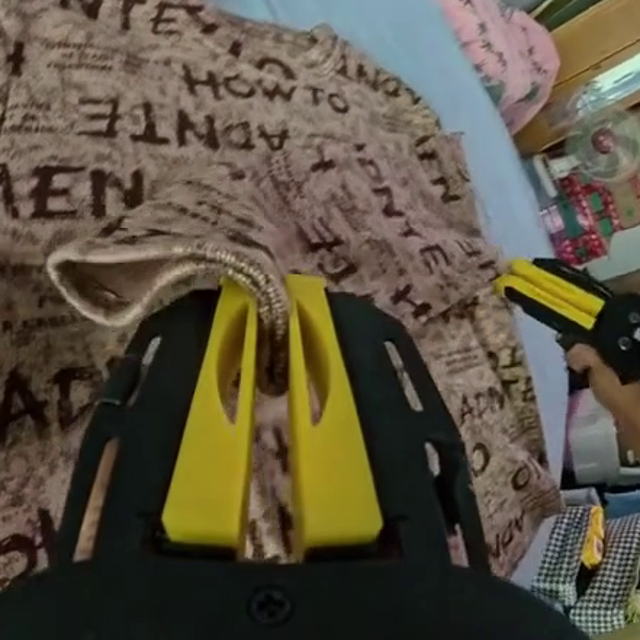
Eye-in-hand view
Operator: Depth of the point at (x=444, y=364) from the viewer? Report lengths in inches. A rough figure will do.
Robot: That's 21 inches.
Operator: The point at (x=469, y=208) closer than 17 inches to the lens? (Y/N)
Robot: N
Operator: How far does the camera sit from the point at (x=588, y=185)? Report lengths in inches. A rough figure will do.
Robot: It's roughly 121 inches from the lens.
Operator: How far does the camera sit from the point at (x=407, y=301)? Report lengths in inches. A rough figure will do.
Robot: The camera is 20 inches from the point at (x=407, y=301).
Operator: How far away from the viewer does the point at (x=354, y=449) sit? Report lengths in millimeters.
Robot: It's roughly 78 millimeters from the lens.
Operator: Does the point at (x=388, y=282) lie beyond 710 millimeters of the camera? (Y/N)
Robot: N
